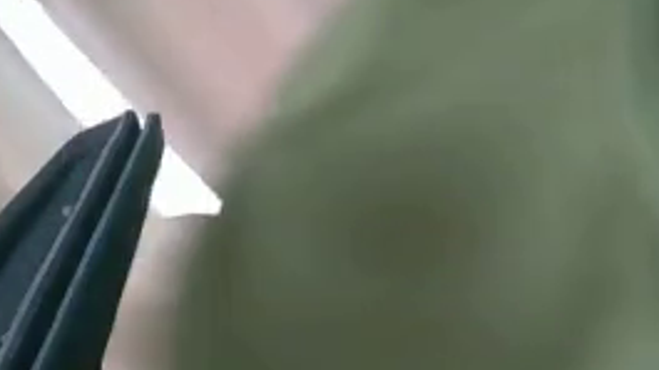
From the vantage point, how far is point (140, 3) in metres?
0.750

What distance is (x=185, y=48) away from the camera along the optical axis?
0.794 m

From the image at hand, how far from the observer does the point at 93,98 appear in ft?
2.418

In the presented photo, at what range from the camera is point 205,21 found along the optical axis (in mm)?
785

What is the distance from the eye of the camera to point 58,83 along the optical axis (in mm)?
716
